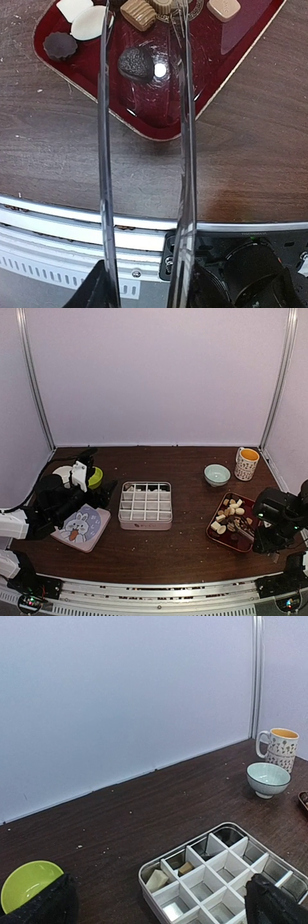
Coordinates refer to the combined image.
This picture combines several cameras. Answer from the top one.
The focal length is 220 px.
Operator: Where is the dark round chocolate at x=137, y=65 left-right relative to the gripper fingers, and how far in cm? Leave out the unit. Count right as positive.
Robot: -0.8
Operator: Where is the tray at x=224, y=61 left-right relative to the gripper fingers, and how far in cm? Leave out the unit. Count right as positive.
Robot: +7.0
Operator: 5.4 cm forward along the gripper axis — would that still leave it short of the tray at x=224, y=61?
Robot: Yes
